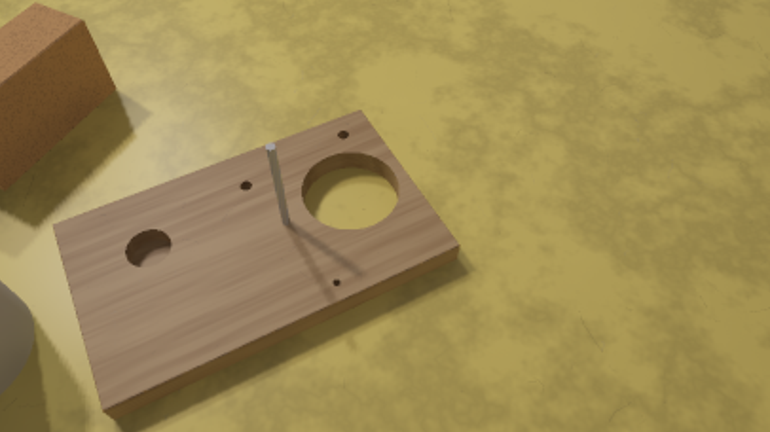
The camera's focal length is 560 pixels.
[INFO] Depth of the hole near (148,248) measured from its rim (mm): 10mm
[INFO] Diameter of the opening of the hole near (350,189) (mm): 53mm
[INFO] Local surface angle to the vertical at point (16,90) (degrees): 1°
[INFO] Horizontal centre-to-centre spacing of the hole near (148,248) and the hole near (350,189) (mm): 109mm
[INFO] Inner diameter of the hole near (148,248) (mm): 23mm
